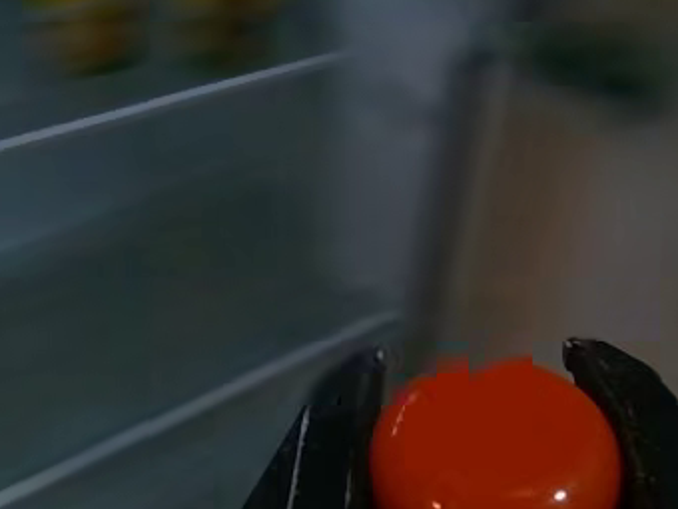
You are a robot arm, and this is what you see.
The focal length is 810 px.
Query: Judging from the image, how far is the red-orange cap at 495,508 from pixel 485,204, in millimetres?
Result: About 428 millimetres.
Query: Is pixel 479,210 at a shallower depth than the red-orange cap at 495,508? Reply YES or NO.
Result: NO.
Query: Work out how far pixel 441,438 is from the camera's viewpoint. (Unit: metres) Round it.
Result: About 0.08 metres.
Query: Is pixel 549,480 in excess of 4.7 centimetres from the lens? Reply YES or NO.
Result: YES.
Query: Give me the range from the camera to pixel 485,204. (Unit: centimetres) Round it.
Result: About 49 centimetres.
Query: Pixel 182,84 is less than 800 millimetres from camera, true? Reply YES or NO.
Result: YES.
